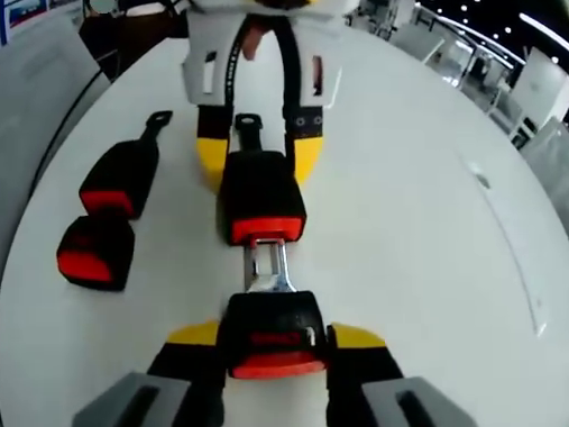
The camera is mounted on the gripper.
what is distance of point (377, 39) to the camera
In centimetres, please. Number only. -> 102.3
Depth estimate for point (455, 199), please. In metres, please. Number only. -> 0.236
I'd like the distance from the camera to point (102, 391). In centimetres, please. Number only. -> 7.9
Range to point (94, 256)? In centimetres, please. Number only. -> 10.4
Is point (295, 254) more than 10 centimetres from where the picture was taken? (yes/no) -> Yes.
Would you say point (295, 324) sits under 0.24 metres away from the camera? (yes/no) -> Yes.
